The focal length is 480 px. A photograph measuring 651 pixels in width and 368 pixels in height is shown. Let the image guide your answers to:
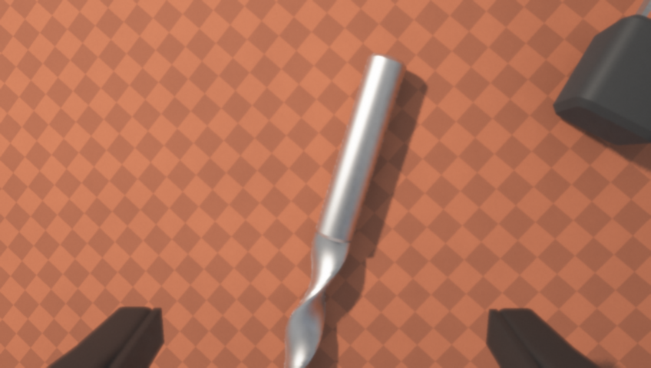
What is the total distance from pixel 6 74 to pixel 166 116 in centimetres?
6.8

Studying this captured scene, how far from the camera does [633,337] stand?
155 millimetres

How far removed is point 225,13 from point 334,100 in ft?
0.164

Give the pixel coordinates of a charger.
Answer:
(613, 83)

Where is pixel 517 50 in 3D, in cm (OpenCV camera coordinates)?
(6.2, -4.3, 15.6)

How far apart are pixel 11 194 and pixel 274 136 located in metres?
0.109

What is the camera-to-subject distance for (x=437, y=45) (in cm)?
16.0

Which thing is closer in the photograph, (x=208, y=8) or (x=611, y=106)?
(x=611, y=106)

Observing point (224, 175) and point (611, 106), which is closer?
point (611, 106)

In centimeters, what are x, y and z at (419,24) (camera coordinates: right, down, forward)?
(3.1, -5.3, 16.0)

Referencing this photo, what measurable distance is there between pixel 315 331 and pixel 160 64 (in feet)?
0.362

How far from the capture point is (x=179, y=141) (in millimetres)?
176

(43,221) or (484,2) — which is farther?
(43,221)

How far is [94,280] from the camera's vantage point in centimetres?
18.5

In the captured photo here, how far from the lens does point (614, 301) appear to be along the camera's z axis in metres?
0.155

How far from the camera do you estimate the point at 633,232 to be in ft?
0.502

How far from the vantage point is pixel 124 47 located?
17.8 cm

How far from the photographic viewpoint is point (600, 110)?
0.420 feet
